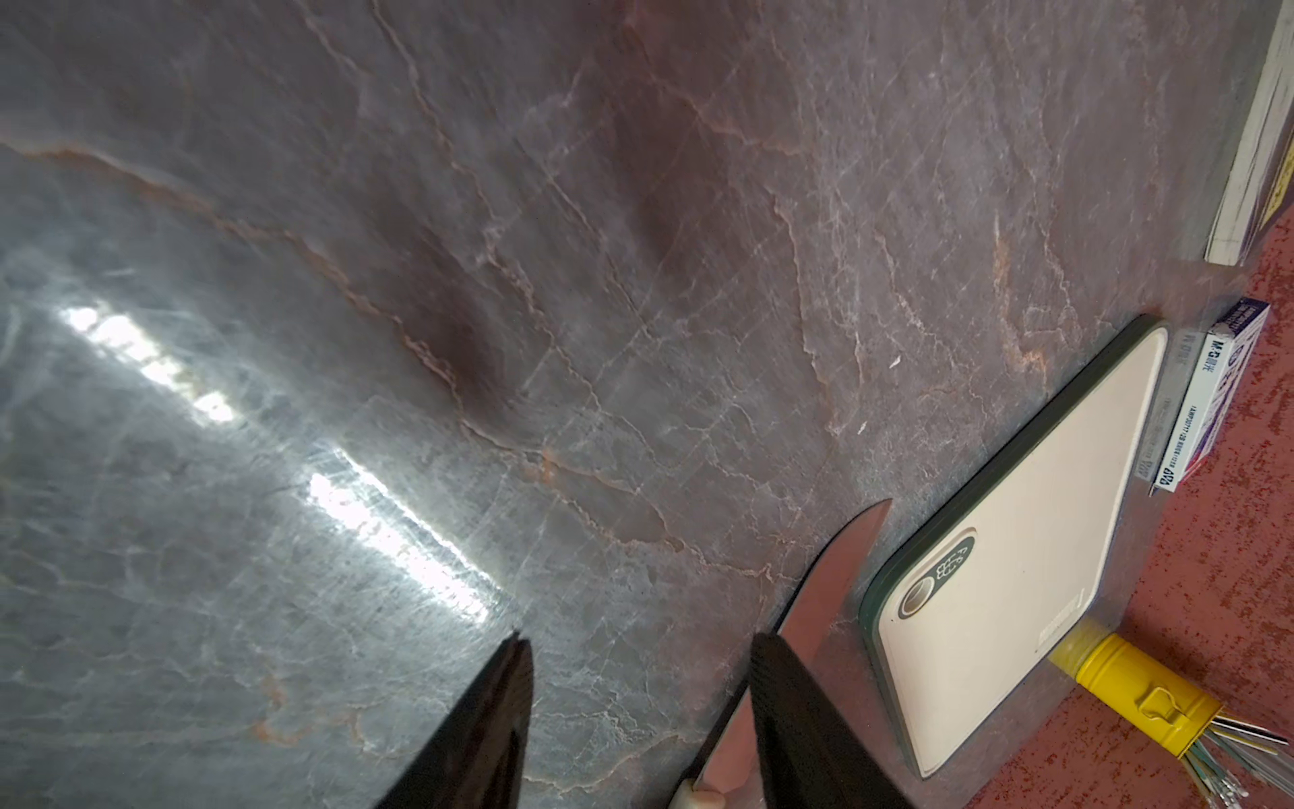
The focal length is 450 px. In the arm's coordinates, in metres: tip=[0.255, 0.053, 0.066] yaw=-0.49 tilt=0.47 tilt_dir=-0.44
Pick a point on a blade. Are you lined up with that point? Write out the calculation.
Blade: pixel (834, 582)
Going straight down, the gripper lands at: (560, 499)
Error right in the picture ≈ 0.143 m
Error up in the picture ≈ -0.100 m
Picture right, in the arm's axes = (cos(yaw), sin(yaw)) = (cos(-0.49), sin(-0.49)) = (0.882, -0.471)
Picture up, in the arm's axes = (-sin(yaw), cos(yaw)) = (0.471, 0.882)
Move = error right × picture right + error up × picture up = 0.143 × (0.882, -0.471) + (-0.100) × (0.471, 0.882) = (0.079, -0.156) m
Goal = tip + move = (0.255, 0.053) + (0.079, -0.156) = (0.334, -0.103) m
Length of the move = √(0.079² + (-0.156)²) = 0.175 m
Lined up (within 0.02 m)? 0.175 ≥ 0.02, so no
